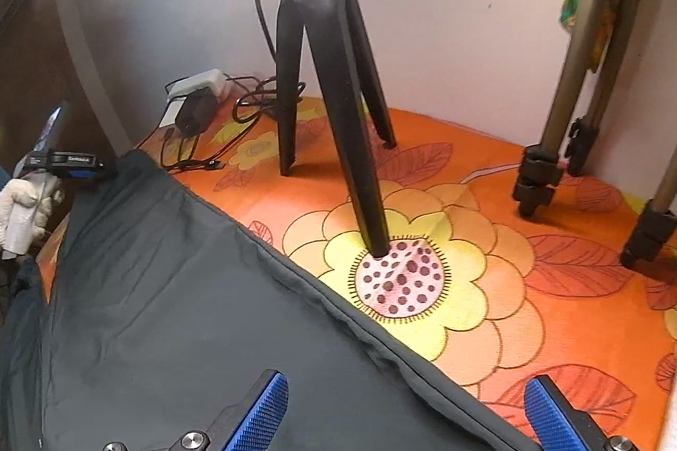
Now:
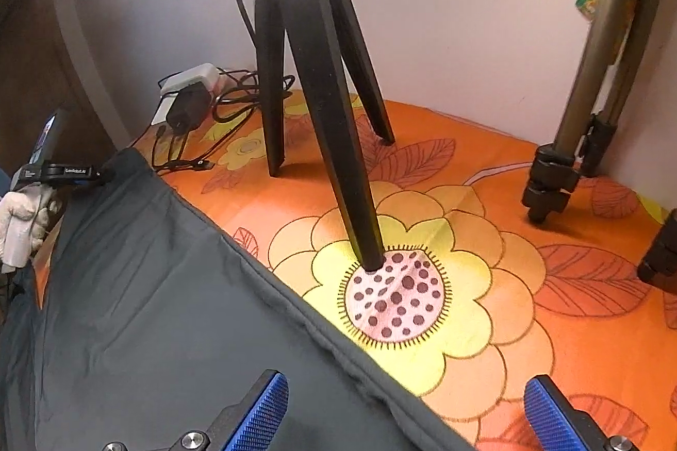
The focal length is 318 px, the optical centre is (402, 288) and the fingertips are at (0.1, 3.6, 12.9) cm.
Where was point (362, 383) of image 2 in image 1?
[374, 348]
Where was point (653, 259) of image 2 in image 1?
[633, 246]
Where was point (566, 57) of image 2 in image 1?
[553, 66]
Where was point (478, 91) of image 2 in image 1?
[473, 99]
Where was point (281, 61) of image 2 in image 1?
[297, 69]
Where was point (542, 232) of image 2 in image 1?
[531, 224]
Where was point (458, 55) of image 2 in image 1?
[455, 66]
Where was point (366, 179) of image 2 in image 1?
[375, 174]
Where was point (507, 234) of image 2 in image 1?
[499, 226]
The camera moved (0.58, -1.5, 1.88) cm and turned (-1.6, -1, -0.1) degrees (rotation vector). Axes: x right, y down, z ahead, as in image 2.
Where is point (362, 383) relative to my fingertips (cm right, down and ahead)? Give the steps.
Same point in image 1: (374, 348)
Lens distortion: small
Without the rotation = (374, 348) rotated by (1.6, 1, 0.1) degrees = (380, 339)
Parallax in y = 339 - 383 = -44 px
Pixels from centre = 339 - 288 = 51 px
Depth = (focal length * move down - pixels from centre * move ahead) / parallax = (318 * (-1.5) - 51 * 1.88) / (-44) = (-477 - 95.88) / (-44) = -572.88 / (-44) = 13.0 cm
Right of the camera = (x - centre x) * depth / focal length = (362 - 402) * 13.0 / 318 = -1.6 cm
Down from the camera = (y - centre y) * depth / focal length = (383 - 288) * 13.0 / 318 = 3.9 cm
From the fingertips = (right, down, depth) - fingertips = (-1.6, 3.9, 13.0) - (0.1, 3.6, 12.9) = (-1.7, 0.3, 0.1) cm
Between the fingers? yes
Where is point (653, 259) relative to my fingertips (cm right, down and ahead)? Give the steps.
Same point in image 1: (633, 246)
Lens distortion: too large to triangulate
Depth ~ 14.8 cm
Right of the camera ~ 15.2 cm
Down from the camera ~ -1.8 cm
From the fingertips = (right, down, depth) - fingertips = (15.2, -1.8, 14.8) - (0.1, 3.6, 12.9) = (15.1, -5.4, 1.9) cm
Between the fingers? no
